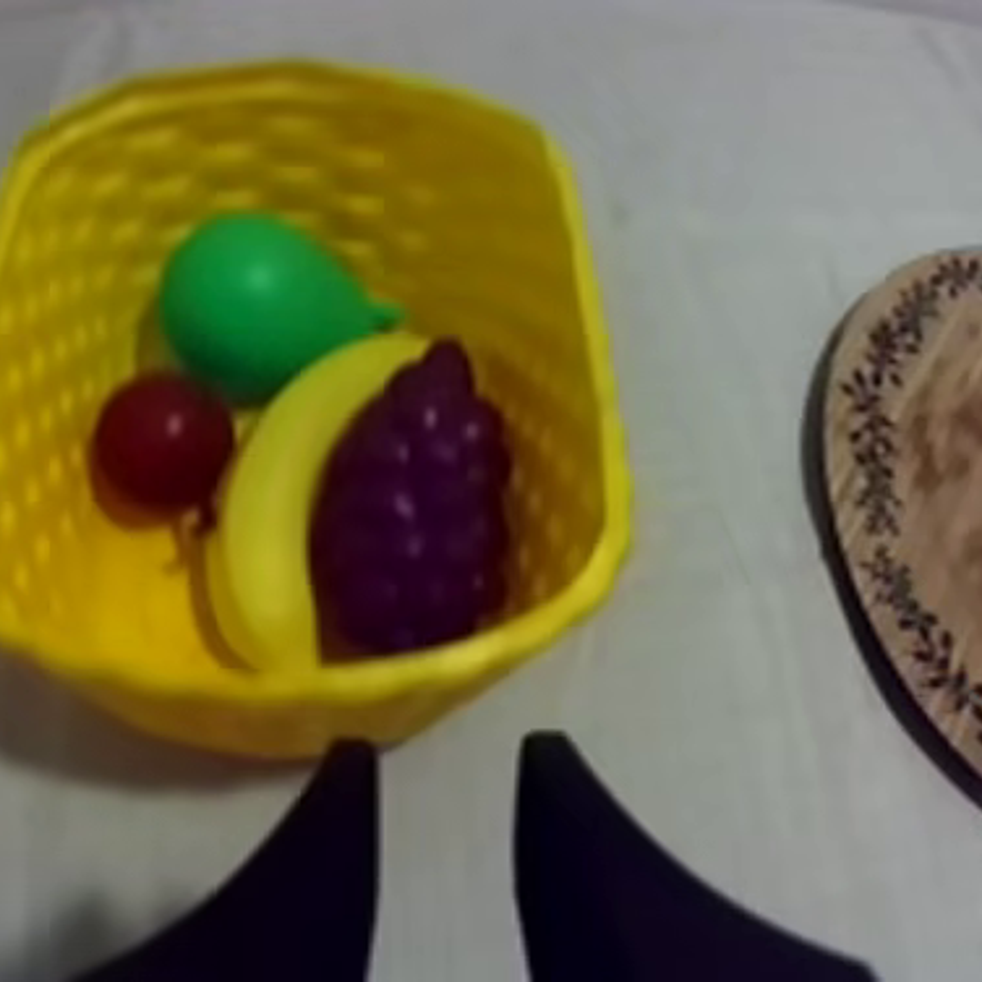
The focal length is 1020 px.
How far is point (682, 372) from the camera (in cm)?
38.2
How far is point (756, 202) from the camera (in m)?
0.435
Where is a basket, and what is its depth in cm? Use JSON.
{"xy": [403, 168], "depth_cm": 34.8}
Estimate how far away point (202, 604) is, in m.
0.329
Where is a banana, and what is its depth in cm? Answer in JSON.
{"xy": [257, 547], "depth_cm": 29.7}
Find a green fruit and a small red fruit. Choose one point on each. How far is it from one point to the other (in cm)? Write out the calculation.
Green fruit: pixel (265, 304), depth: about 33.4 cm
Small red fruit: pixel (165, 434), depth: about 32.0 cm
Gap in the image plane: about 5.4 cm
Depth gap = 33.4 - 32.0 = 1.4 cm
Distance = sqrt(gap in the image plane^2 + depth gap^2) = sqrt(5.4^2 + 1.4^2) = 5.6 cm
